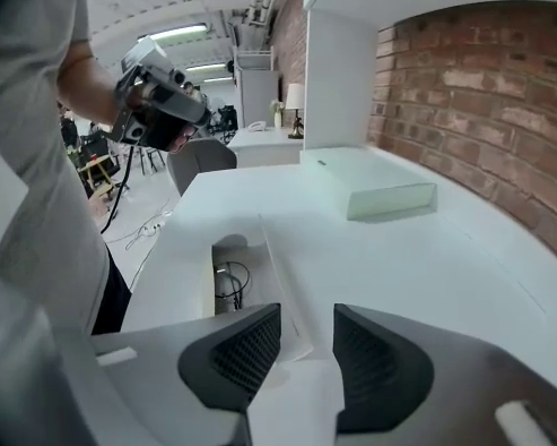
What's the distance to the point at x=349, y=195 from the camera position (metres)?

0.269 metres.

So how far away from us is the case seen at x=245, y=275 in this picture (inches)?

8.3 inches.

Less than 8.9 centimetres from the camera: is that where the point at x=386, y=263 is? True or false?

False.

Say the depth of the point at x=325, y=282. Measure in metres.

0.195 metres.

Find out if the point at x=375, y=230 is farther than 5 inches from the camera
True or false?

True.

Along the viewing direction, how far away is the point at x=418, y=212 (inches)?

11.8 inches.

